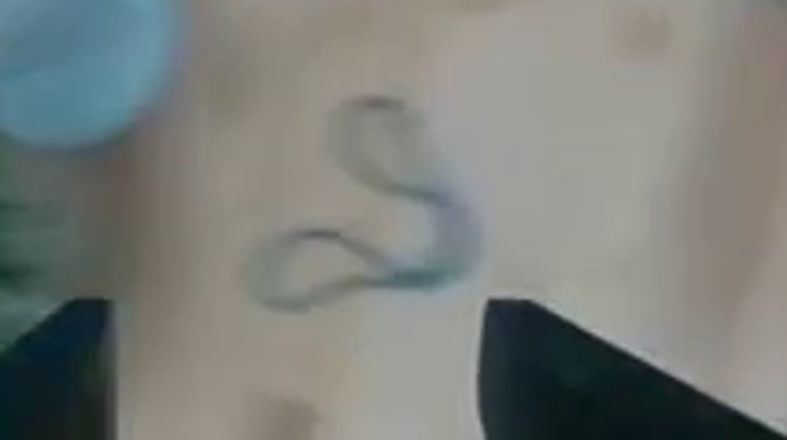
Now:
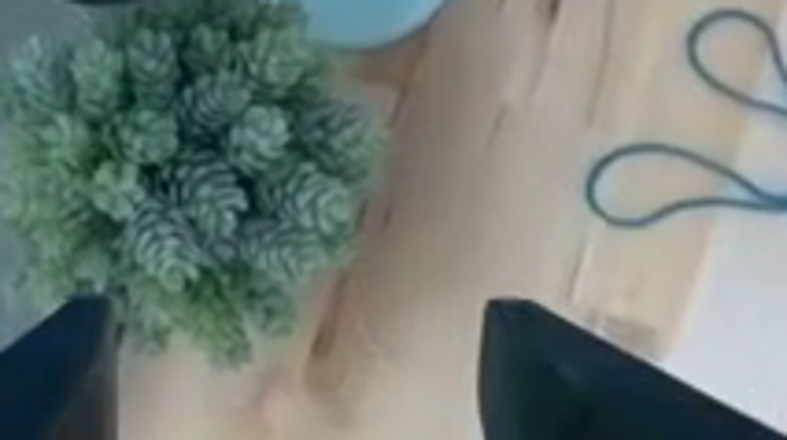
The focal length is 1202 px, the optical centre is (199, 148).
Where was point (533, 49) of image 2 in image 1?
[217, 148]
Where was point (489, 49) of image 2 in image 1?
[182, 146]
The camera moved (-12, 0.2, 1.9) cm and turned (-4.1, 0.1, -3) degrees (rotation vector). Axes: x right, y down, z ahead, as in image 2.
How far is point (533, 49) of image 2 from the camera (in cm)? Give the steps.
Same point in image 1: (217, 148)
Lens distortion: small
With the camera's turn undone = (217, 148) rotated by (4.1, -0.1, 3) degrees = (217, 63)
Parallax in x = 217 - 533 = -316 px
Pixels from centre = 217 - 199 = 18 px
Depth = (focal length · move right - pixels from centre · move ahead) / parallax = (1202 · (-12) - 18 · 1.9) / (-316) = (-14424 - 34.2) / (-316) = -14458.2 / (-316) = 45.8 cm
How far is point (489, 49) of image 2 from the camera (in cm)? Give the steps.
Same point in image 1: (182, 146)
Lens distortion: small
With the camera's turn undone = (182, 146) rotated by (4.1, -0.1, 3) degrees = (182, 59)
Parallax in x = 182 - 489 = -307 px
Pixels from centre = 182 - 199 = -17 px
Depth = (focal length · move right - pixels from centre · move ahead) / parallax = (1202 · (-12) - (-17) · 1.9) / (-307) = (-14424 - (-32.3)) / (-307) = -14391.7 / (-307) = 46.9 cm
